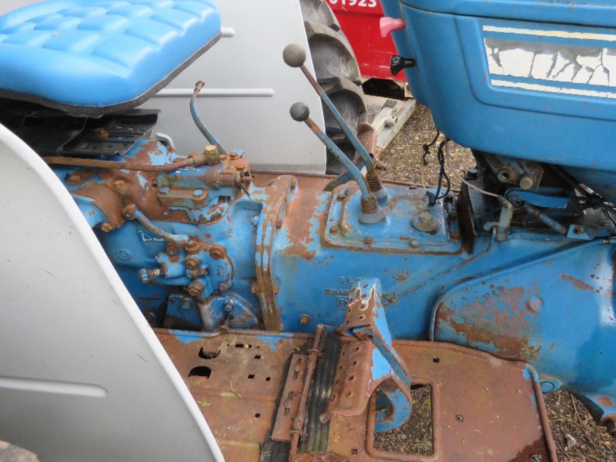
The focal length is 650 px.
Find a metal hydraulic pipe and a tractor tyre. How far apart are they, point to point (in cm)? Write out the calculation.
Metal hydraulic pipe: pixel (128, 165), depth ~ 121.4 cm
Tractor tyre: pixel (332, 68), depth ~ 176.8 cm
Offset across the image ~ 46.5 cm
Depth offset = 176.8 - 121.4 = 55.4 cm
Straight-line distance = sqrt(offset across the image**2 + depth offset**2) = sqrt(46.5**2 + 55.4**2) = 72.3 cm
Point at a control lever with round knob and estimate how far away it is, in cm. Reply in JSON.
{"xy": [372, 175], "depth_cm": 133.4}
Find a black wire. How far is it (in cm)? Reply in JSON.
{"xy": [605, 205], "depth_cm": 117.6}
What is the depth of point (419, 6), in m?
1.015
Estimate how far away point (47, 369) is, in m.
1.007
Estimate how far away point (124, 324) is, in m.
0.947
